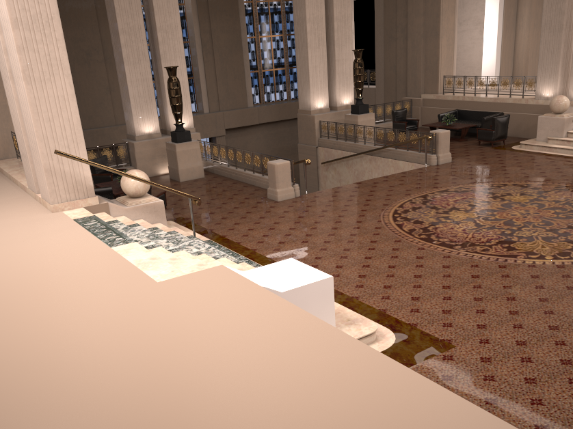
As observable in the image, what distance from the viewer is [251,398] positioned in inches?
158

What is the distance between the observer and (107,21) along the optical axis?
22336 mm

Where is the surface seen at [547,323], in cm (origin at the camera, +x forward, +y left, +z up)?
(682, -301, -125)

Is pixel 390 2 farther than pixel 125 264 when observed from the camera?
Yes

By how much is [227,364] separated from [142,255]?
303cm

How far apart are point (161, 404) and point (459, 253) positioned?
20.9ft

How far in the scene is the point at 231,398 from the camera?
4027 millimetres

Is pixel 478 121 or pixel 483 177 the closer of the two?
pixel 483 177

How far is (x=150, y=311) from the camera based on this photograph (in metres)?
5.57

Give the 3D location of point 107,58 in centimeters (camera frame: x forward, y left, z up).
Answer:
(2255, 643, 554)

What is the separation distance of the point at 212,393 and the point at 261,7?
24147 mm

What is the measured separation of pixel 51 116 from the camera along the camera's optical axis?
931 cm

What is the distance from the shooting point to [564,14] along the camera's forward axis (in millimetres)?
16987

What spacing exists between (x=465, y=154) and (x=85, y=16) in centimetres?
1389

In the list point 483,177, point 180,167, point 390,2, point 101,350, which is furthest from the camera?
point 390,2

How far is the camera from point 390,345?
21.6 feet

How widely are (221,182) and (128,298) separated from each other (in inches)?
382

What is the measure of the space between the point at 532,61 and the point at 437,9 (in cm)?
534

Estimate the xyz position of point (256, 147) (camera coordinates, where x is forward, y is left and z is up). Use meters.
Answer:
(26.88, 1.30, 2.86)

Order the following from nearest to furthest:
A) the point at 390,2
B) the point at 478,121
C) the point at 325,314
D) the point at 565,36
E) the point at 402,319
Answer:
the point at 325,314, the point at 402,319, the point at 565,36, the point at 478,121, the point at 390,2

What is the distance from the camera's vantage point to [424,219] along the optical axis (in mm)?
11135

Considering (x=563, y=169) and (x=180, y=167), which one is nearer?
(x=563, y=169)

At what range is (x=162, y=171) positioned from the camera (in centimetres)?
1695
